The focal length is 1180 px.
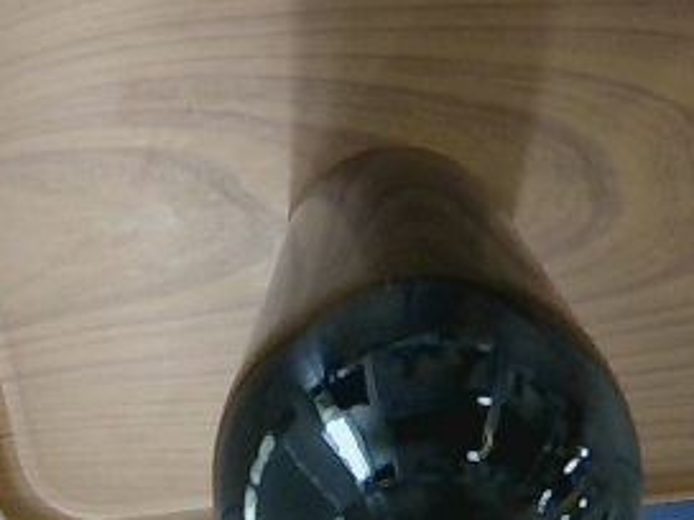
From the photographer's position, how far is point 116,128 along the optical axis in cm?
34.1

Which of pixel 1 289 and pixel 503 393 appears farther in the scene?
pixel 1 289

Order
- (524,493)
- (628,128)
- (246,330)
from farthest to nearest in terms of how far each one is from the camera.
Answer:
(246,330), (628,128), (524,493)

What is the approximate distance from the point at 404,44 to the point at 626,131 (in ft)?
0.23

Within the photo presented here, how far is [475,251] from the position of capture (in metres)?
0.23

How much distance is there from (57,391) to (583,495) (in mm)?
230

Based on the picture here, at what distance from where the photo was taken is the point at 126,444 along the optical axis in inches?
15.05

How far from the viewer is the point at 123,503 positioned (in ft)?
1.28

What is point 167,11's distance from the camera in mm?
328

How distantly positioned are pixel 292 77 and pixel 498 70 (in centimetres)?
5.9

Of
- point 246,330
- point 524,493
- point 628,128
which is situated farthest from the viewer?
point 246,330

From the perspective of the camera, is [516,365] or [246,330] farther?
[246,330]

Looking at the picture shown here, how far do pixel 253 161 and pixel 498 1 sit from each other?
3.33 inches

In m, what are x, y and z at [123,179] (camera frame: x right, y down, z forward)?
(-0.066, -0.024, 0.347)

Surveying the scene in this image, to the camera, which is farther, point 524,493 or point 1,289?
point 1,289

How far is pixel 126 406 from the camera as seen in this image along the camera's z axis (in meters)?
0.38

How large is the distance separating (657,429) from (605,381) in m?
0.20

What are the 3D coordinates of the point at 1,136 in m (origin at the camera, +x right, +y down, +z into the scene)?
(-0.100, -0.036, 0.340)

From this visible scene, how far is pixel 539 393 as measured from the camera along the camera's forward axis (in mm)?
182

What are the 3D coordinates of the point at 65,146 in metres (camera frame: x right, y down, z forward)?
(-0.082, -0.033, 0.342)

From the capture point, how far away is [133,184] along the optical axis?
0.35 meters

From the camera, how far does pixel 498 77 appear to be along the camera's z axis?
0.34 m
